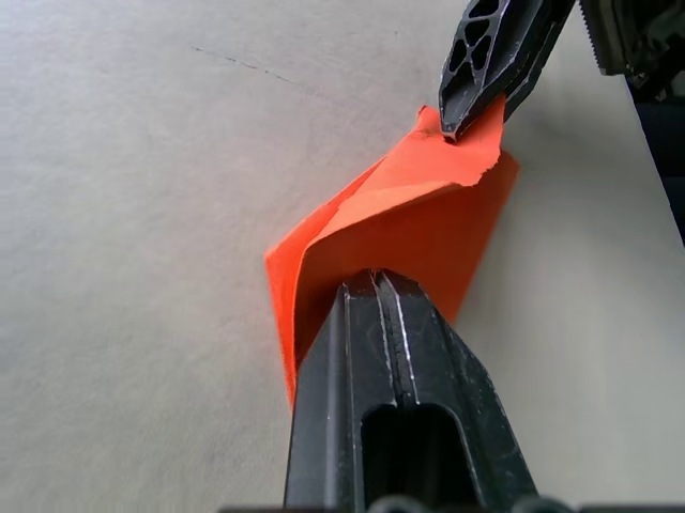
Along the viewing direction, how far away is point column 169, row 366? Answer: 3.4 inches
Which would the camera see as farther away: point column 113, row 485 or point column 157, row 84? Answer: Point column 157, row 84
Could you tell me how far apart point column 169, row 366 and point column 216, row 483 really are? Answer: 1.0 inches
